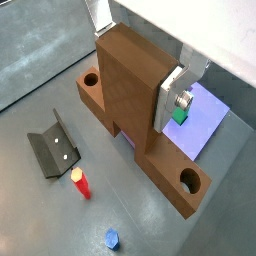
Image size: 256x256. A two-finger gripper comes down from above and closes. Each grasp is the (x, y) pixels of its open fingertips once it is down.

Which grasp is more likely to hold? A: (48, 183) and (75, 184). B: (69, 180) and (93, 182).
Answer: B

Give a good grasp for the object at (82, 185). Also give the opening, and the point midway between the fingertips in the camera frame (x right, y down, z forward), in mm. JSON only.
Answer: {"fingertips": [[71, 191], [89, 173]], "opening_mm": 43, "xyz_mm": [-89, 83, 314]}

